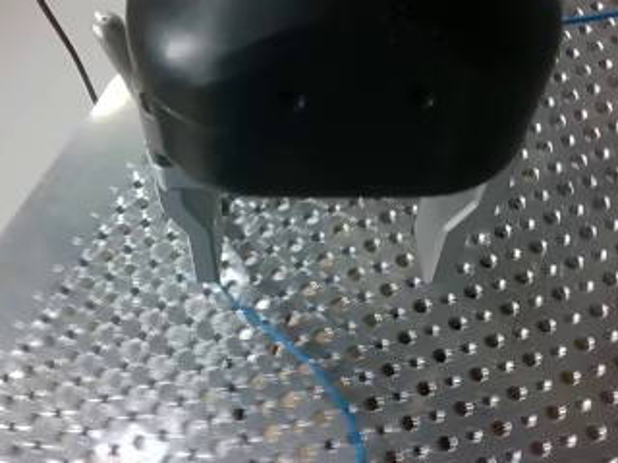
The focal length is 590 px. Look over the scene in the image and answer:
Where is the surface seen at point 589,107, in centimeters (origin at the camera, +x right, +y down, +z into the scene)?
(16.5, -7.3, 35.8)

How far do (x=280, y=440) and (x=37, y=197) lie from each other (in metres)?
0.22

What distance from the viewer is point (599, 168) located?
1.127 feet

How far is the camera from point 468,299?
12.72 inches

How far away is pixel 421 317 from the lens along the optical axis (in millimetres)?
322

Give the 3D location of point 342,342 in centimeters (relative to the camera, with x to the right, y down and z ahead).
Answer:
(1.8, 6.1, 32.1)

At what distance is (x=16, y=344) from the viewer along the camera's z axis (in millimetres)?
338

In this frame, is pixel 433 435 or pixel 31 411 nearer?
pixel 433 435

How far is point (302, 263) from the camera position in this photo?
339 millimetres

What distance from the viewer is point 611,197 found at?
337mm

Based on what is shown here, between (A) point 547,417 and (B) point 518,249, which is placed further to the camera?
(B) point 518,249

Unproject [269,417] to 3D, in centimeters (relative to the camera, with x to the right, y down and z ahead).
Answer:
(-2.1, 10.0, 31.0)

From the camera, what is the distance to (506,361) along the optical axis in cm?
30.9

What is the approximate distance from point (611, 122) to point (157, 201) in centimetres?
27.3

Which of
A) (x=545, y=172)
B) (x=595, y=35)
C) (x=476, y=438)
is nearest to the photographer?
(x=476, y=438)

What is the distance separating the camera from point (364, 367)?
315mm

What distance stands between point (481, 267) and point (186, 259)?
6.68 inches

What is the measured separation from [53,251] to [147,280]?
66mm

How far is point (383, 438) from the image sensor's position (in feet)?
0.99

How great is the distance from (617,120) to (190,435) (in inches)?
11.84

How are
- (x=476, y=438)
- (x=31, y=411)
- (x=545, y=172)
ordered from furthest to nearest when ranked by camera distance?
1. (x=545, y=172)
2. (x=31, y=411)
3. (x=476, y=438)

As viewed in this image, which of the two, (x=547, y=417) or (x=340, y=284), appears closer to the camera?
(x=547, y=417)

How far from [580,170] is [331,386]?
0.19m
